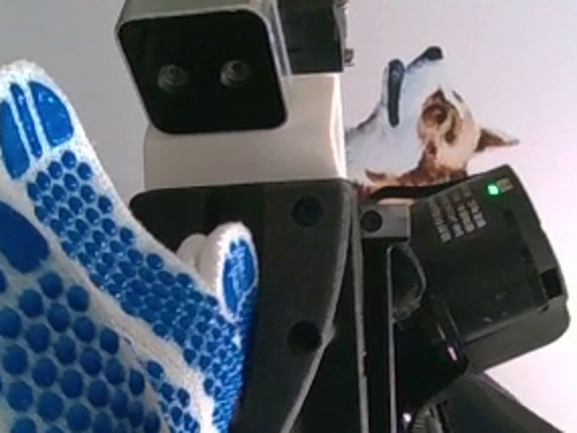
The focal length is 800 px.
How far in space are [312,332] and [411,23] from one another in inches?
23.61

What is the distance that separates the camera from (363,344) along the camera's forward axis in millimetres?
208

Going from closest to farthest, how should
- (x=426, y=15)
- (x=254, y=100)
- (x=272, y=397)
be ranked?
1. (x=272, y=397)
2. (x=254, y=100)
3. (x=426, y=15)

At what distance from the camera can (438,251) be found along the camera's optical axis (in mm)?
284

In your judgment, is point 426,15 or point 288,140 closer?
point 288,140

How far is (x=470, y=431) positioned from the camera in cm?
12.4

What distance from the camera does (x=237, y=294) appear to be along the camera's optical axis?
0.179m

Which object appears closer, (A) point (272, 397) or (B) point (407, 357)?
(A) point (272, 397)

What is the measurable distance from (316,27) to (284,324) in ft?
0.271

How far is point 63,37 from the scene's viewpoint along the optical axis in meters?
0.753

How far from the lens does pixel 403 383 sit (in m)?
0.315

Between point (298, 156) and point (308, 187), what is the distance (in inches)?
1.10

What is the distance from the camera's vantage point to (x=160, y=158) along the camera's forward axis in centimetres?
23.4

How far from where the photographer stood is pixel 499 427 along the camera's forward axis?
0.361 feet

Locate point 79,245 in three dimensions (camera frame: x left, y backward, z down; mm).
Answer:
(33, -124, 5)

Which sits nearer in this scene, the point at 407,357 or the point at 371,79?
the point at 407,357

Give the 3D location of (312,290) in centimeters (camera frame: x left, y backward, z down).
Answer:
(-0.6, -19.2, 1.8)

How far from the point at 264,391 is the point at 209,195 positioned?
5.9 centimetres

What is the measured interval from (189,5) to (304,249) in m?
0.069

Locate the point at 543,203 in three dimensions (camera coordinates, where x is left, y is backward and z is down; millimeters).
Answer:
(-239, -751, -11)

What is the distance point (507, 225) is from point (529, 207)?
10mm

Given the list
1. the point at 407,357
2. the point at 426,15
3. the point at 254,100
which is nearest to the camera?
the point at 254,100

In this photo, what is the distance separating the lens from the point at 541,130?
74.6 cm
